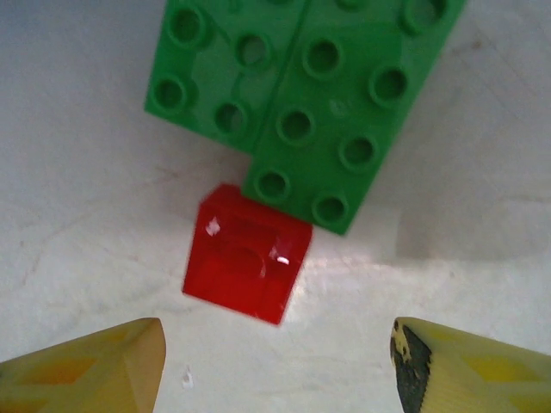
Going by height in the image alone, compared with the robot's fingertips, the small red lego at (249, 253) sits higher.
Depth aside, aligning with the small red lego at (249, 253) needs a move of 0.8 cm to the left and 1.9 cm up.
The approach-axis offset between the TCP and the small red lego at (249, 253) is 1.2 cm.
